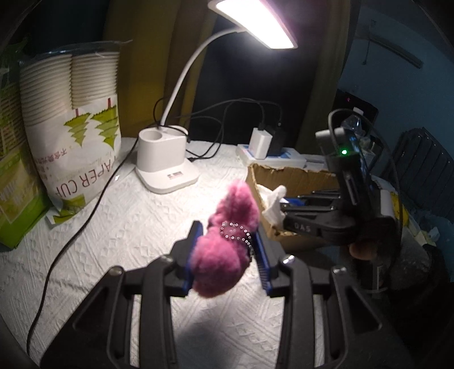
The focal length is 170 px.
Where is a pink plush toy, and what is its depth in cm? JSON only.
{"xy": [220, 260], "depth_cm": 8.0}
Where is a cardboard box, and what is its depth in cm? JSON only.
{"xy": [298, 181], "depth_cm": 29.6}
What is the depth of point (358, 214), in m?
0.116
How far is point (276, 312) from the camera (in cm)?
15.2
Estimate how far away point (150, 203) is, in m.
0.238
